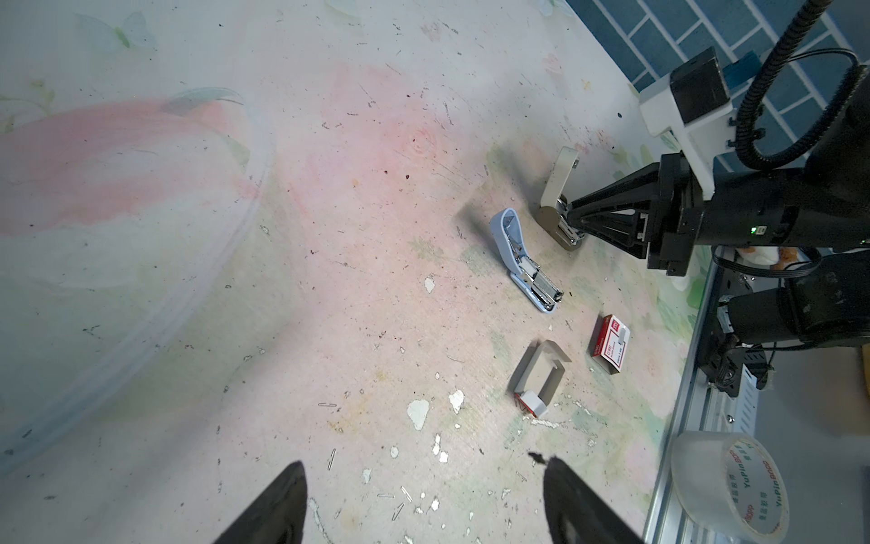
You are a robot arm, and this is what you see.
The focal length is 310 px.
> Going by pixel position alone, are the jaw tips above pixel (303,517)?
yes
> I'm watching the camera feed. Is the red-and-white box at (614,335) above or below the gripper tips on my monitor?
above
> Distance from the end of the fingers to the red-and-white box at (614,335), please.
approximately 313 mm
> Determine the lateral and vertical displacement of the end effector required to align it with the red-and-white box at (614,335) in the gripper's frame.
right 209 mm; down 95 mm
